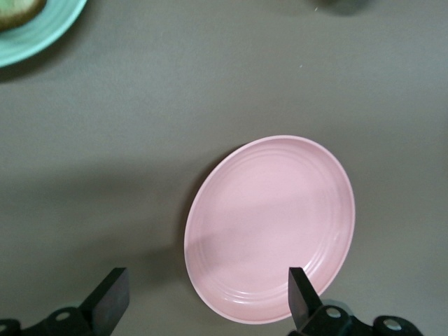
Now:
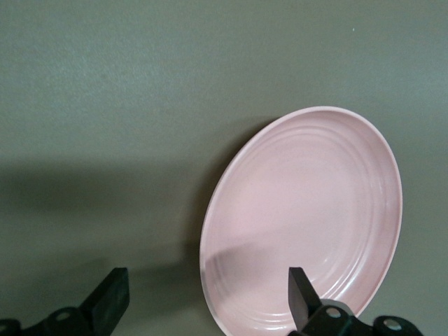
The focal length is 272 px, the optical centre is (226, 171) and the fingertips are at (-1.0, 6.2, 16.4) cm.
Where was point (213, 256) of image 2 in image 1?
[195, 241]
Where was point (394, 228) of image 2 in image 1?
[349, 224]
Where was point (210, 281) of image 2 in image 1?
[192, 260]
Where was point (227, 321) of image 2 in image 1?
[206, 291]
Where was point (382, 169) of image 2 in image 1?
[335, 178]
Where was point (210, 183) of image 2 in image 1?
[192, 190]
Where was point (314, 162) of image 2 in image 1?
[277, 174]
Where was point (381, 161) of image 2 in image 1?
[333, 172]
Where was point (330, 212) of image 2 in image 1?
[295, 210]
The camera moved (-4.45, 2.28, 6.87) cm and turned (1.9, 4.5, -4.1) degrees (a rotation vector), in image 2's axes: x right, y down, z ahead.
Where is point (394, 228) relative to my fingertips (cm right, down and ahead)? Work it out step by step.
Same point in image 1: (349, 224)
Lens distortion: small
Without the rotation = (349, 224) rotated by (-1.9, -4.5, 4.1) degrees = (321, 239)
Shift in x = 321 − 394 = -73 px
Pixels from centre = 321 − 226 = 95 px
Depth = (focal length × move right − pixels from centre × move ahead) / shift = (272 × (-4.45) − 95 × 6.87) / (-73) = (-1210.4 − 652.65) / (-73) = -1863.05 / (-73) = 25.5 cm
Right of the camera ≈ 15.9 cm
Down from the camera ≈ 5.5 cm
From the fingertips = (right, down, depth) − fingertips = (15.9, 5.5, 25.5) − (-1.0, 6.2, 16.4) = (16.9, -0.7, 9.1) cm
If I closed now, would that point be between the fingertips? no
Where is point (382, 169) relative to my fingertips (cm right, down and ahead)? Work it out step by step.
Same point in image 1: (335, 178)
Lens distortion: small
Without the rotation = (335, 178) rotated by (-1.9, -4.5, 4.1) degrees = (310, 194)
Shift in x = 310 − 382 = -72 px
Pixels from centre = 310 − 226 = 84 px
Depth = (focal length × move right − pixels from centre × move ahead) / shift = (272 × (-4.45) − 84 × 6.87) / (-72) = (-1210.4 − 577.08) / (-72) = -1787.48 / (-72) = 24.8 cm
Right of the camera = (x − centre x) × depth / focal length = (382 − 226) × 24.8 / 272 = 14.2 cm
Down from the camera = (y − centre y) × depth / focal length = (169 − 171) × 24.8 / 272 = -0.2 cm
From the fingertips = (right, down, depth) − fingertips = (14.2, -0.2, 24.8) − (-1.0, 6.2, 16.4) = (15.2, -6.4, 8.4) cm
If I closed now, would that point be between the fingertips? no
